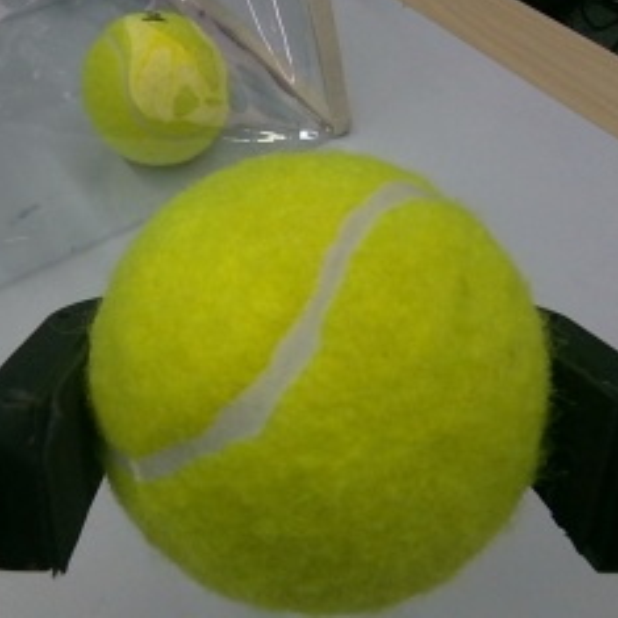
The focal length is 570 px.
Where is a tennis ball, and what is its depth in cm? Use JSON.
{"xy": [319, 361], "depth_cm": 6.0}
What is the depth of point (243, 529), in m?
0.063
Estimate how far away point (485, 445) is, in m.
0.064
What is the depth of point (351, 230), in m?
0.063
